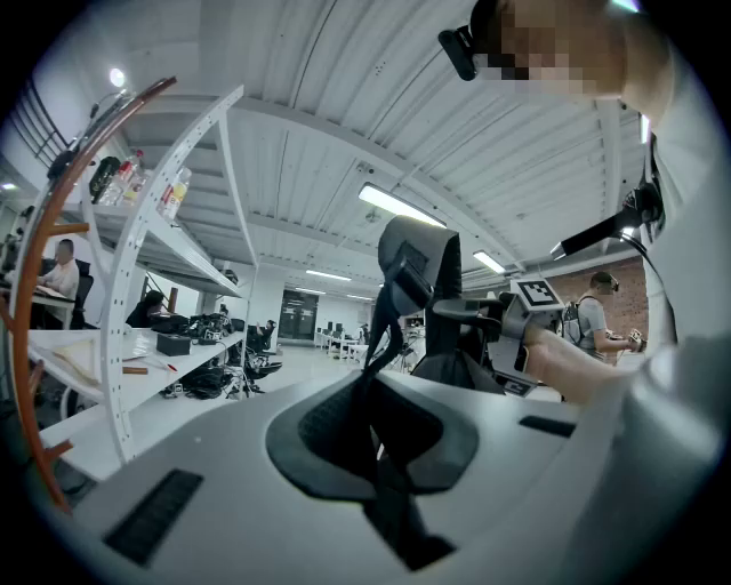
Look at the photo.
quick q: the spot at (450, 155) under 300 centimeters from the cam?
Yes

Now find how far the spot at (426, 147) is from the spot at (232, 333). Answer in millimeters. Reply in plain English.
The spot at (232, 333) and the spot at (426, 147) are 2592 millimeters apart.

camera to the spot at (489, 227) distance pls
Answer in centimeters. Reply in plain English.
The spot at (489, 227) lies at roughly 223.9 centimeters from the camera.

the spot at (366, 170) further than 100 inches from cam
No

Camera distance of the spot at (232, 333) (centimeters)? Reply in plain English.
In this image, the depth of the spot at (232, 333) is roughly 145.4 centimeters.

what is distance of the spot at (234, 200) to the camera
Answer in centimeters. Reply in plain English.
The spot at (234, 200) lies at roughly 74.3 centimeters from the camera.

